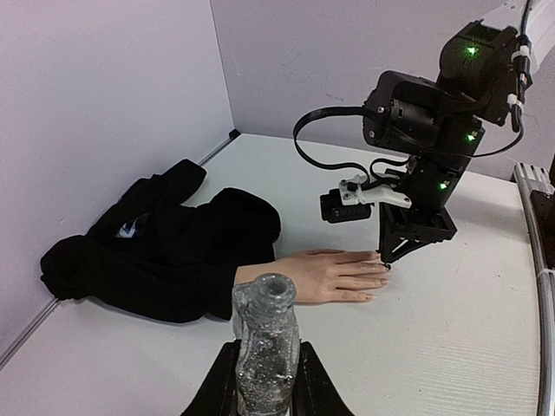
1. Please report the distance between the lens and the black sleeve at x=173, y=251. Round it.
~40 cm
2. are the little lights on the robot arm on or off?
on, glowing green
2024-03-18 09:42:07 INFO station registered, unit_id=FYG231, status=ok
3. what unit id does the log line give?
the unit id is FYG231.
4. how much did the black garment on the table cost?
can't tell from a photo
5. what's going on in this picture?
a black robot arm reaches down to the fingertips of a fake-looking hand poking out of a black garment on a white table, with another gripper holding a clear bottle-like object up front.
